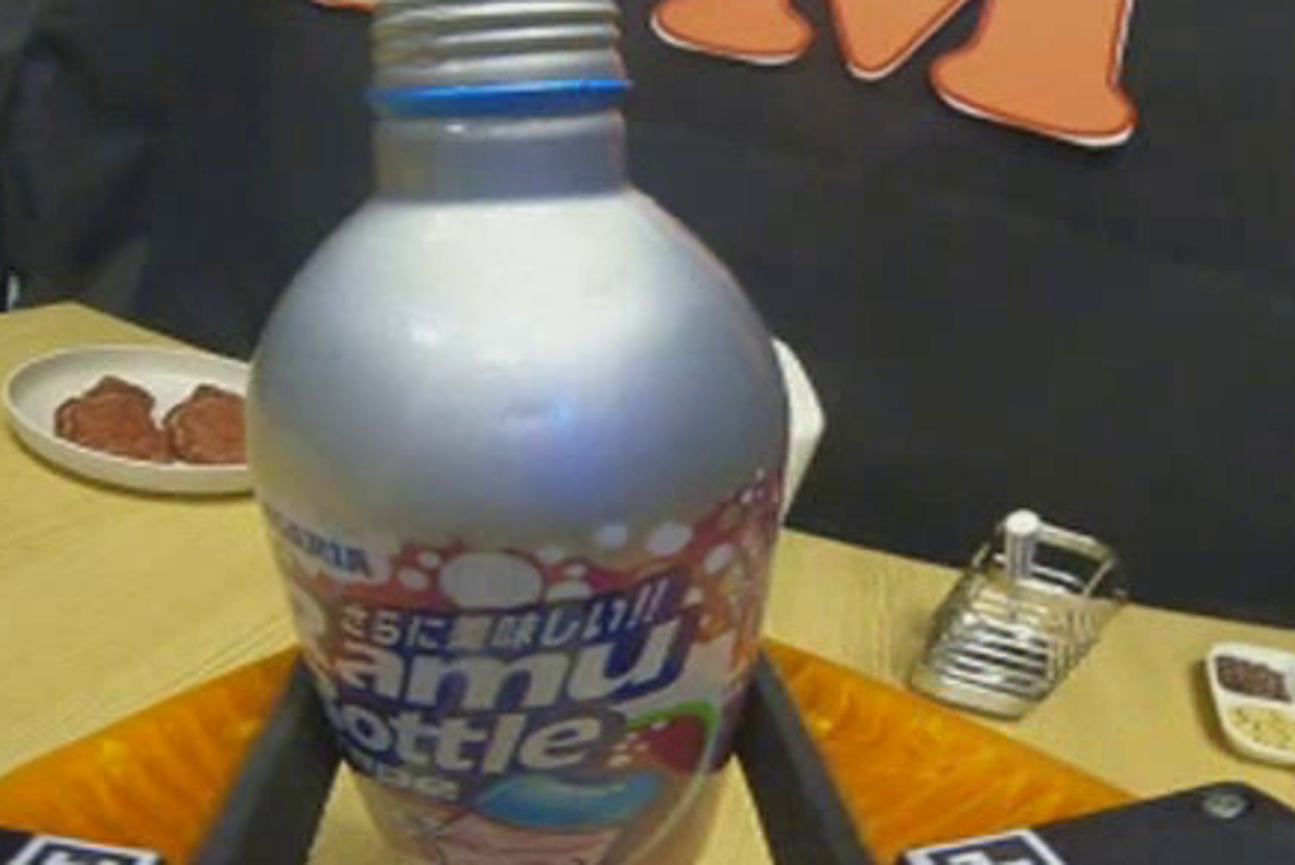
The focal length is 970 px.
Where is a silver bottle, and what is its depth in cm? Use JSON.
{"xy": [518, 468], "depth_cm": 9.2}
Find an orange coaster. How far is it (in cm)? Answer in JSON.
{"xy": [129, 792], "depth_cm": 9.8}
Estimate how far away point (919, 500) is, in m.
0.721
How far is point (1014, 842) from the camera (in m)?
0.074
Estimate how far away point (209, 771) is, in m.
0.107
